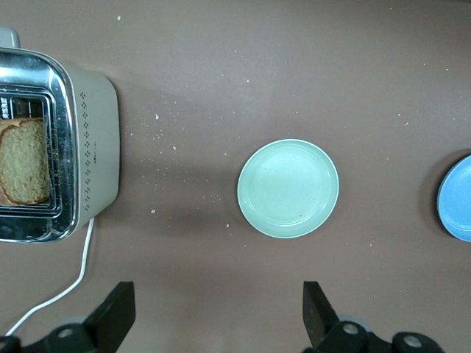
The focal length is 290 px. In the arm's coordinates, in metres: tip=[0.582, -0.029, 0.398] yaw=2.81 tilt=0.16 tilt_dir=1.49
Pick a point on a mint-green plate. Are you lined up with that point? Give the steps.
Mint-green plate: at (288, 180)
Where the gripper would land: (223, 162)
Gap right in the image ≈ 0.127 m
Gap up in the image ≈ -0.039 m
Image right, in the arm's axes = (cos(yaw), sin(yaw)) = (cos(2.81), sin(2.81)) = (-0.946, 0.326)
Image up, in the arm's axes = (-sin(yaw), cos(yaw)) = (-0.326, -0.946)
Move = gap right × image right + gap up × image up = 0.127 × (-0.946, 0.326) + (-0.039) × (-0.326, -0.946) = (-0.107, 0.078) m
New position = tip + move = (0.582, -0.029) + (-0.107, 0.078) = (0.475, 0.049) m
Distance to move = √((-0.107)² + 0.078²) = 0.132 m
Lined up (within 0.02 m)? 0.132 ≥ 0.02, so no
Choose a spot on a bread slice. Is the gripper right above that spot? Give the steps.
Bread slice: at (23, 151)
Where the gripper would land: (223, 162)
Gap right in the image ≈ -0.240 m
Gap up in the image ≈ 0.057 m
Image right, in the arm's axes = (cos(yaw), sin(yaw)) = (cos(2.81), sin(2.81)) = (-0.946, 0.326)
Image up, in the arm's axes = (-sin(yaw), cos(yaw)) = (-0.326, -0.946)
Move = gap right × image right + gap up × image up = -0.240 × (-0.946, 0.326) + 0.057 × (-0.326, -0.946) = (0.208, -0.132) m
New position = tip + move = (0.582, -0.029) + (0.208, -0.132) = (0.790, -0.161) m
Distance to move = √(0.208² + (-0.132)²) = 0.246 m
Lined up (within 0.02 m)? 0.246 ≥ 0.02, so no
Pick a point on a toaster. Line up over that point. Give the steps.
Toaster: at (74, 99)
Where the gripper would land: (223, 162)
Gap right in the image ≈ -0.184 m
Gap up in the image ≈ 0.117 m
Image right, in the arm's axes = (cos(yaw), sin(yaw)) = (cos(2.81), sin(2.81)) = (-0.946, 0.326)
Image up, in the arm's axes = (-sin(yaw), cos(yaw)) = (-0.326, -0.946)
Move = gap right × image right + gap up × image up = -0.184 × (-0.946, 0.326) + 0.117 × (-0.326, -0.946) = (0.136, -0.171) m
New position = tip + move = (0.582, -0.029) + (0.136, -0.171) = (0.718, -0.200) m
Distance to move = √(0.136² + (-0.171)²) = 0.218 m
Lined up before the move (within 0.02 m)? 0.218 ≥ 0.02, so no
